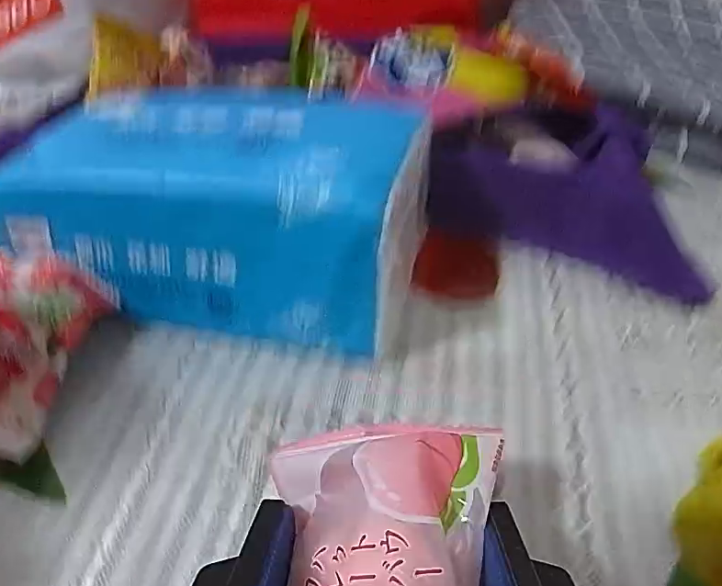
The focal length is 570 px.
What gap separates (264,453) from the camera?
14.9cm

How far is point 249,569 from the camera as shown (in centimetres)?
8.5

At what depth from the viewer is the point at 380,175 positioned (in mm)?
159

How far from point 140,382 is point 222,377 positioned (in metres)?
0.028

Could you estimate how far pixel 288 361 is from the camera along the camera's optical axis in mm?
177

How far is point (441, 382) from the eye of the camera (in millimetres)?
171

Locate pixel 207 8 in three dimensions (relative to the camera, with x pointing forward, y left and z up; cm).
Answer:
(41.3, 12.6, 23.7)

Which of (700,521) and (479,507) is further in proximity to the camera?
(700,521)

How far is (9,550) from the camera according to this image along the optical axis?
119 mm

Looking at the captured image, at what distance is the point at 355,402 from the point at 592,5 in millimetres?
417

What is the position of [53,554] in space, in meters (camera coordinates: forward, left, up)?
(0.120, 0.082, -0.065)

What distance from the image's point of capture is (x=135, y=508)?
0.134 metres

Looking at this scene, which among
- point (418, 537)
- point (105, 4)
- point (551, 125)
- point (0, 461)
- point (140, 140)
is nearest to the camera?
point (418, 537)

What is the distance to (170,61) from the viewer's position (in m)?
0.306

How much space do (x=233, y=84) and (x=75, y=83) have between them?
0.764ft

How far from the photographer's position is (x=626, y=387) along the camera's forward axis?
16.9 centimetres

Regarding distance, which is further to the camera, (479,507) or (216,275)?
(216,275)

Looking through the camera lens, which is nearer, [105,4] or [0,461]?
[0,461]

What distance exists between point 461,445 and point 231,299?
93mm

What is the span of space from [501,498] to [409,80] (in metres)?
0.185

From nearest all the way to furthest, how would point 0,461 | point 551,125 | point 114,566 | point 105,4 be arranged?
point 114,566 < point 0,461 < point 551,125 < point 105,4

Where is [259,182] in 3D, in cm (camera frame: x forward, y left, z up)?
(15.6, 2.8, 3.1)

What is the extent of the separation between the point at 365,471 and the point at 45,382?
110mm
